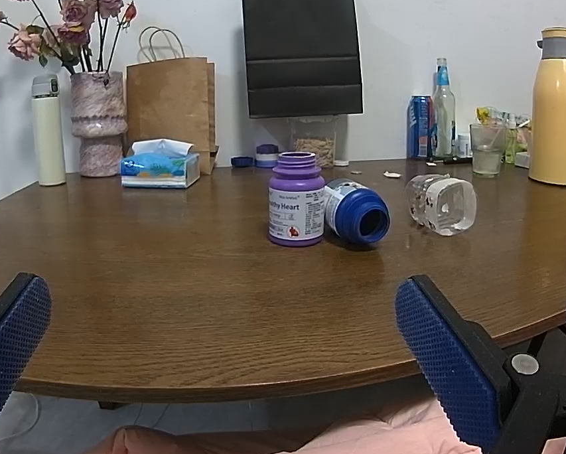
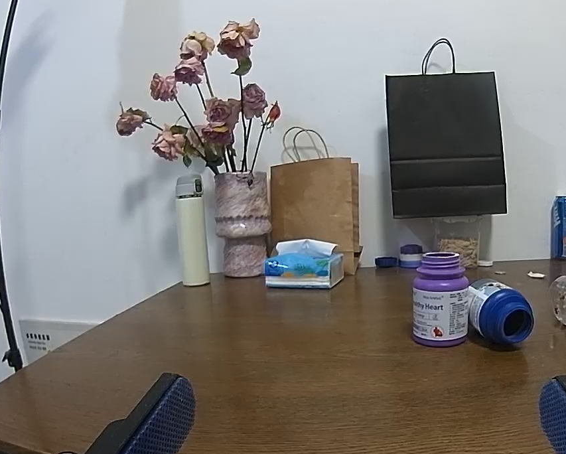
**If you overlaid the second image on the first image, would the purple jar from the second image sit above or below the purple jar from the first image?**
below

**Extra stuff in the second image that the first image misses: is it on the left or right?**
left

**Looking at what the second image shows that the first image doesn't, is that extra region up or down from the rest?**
up

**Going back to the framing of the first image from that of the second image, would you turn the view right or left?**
right

